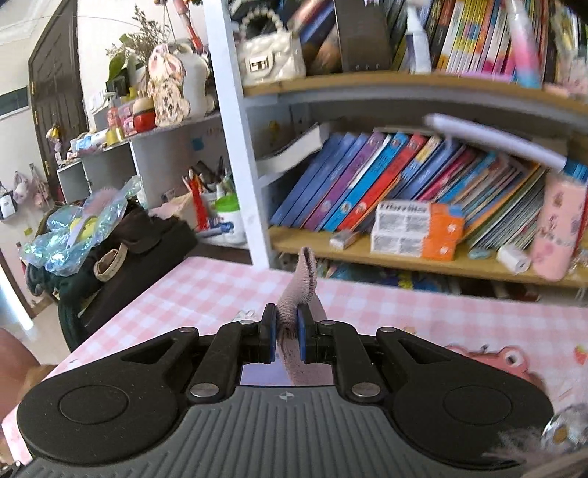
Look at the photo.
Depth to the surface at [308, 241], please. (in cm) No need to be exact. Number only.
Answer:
52
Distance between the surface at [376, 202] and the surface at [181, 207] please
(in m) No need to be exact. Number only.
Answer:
0.48
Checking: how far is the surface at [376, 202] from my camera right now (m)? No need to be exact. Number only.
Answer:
0.46
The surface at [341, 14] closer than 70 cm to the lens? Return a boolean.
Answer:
True
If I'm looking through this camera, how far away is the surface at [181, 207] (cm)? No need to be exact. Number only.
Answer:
68
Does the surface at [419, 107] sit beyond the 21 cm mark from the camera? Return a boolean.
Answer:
True
